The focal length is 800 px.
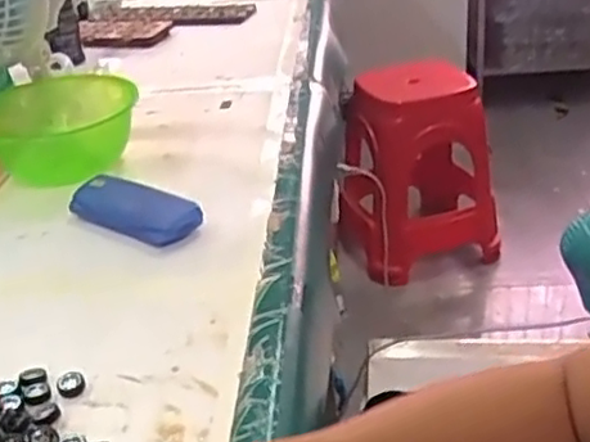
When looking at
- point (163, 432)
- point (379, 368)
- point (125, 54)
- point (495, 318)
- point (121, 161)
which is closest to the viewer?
point (163, 432)

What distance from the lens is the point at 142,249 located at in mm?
736

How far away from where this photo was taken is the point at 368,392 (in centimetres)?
100.9

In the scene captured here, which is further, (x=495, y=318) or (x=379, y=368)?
(x=495, y=318)

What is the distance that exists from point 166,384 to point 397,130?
1.466m

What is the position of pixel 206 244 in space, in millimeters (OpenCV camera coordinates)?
(-83, 22, 742)

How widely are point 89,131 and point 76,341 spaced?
30.1cm

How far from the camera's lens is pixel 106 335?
2.031 ft

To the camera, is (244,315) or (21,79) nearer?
(244,315)

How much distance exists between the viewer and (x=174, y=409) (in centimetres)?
54.5

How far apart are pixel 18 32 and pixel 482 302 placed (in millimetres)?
1474

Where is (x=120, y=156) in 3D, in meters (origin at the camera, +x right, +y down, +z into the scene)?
(-0.200, -0.074, 0.906)

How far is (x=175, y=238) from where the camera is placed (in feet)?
2.426

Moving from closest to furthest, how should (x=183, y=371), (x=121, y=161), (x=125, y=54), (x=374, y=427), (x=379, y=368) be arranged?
(x=374, y=427) → (x=183, y=371) → (x=121, y=161) → (x=379, y=368) → (x=125, y=54)

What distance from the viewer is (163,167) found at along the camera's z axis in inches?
35.87

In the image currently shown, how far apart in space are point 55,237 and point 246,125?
328mm

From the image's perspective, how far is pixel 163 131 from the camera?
992 mm

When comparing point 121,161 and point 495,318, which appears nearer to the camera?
point 121,161

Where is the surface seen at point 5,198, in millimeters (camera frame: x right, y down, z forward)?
(-313, -25, 850)

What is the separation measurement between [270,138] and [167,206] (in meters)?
0.266

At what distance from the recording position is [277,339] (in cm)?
61.2

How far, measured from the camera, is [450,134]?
2.036 metres

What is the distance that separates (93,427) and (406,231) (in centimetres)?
151.2
